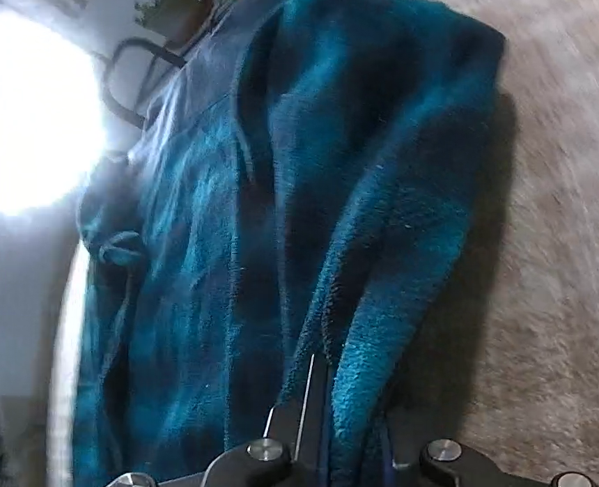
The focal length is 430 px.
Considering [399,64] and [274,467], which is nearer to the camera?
[274,467]

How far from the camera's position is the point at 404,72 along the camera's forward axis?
0.190 m

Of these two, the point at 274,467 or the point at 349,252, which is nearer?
the point at 274,467

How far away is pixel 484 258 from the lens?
0.513 ft

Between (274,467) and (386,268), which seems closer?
(274,467)

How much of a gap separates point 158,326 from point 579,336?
26.4cm

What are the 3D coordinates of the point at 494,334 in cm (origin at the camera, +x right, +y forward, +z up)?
(7.0, 14.2, -3.3)

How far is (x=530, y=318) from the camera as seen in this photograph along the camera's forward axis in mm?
134

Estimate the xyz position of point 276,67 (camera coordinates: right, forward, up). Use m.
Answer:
(-0.016, 0.245, 0.106)

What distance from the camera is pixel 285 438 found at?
3.33 inches

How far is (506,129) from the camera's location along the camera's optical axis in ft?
0.549

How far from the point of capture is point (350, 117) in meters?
0.187

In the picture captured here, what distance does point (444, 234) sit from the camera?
139 millimetres

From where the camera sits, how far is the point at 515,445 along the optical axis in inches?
4.77

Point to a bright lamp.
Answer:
[5, 111]

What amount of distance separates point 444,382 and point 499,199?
7.6 centimetres

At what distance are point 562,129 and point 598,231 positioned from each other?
4.8 cm

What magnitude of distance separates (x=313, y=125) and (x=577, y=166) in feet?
0.374
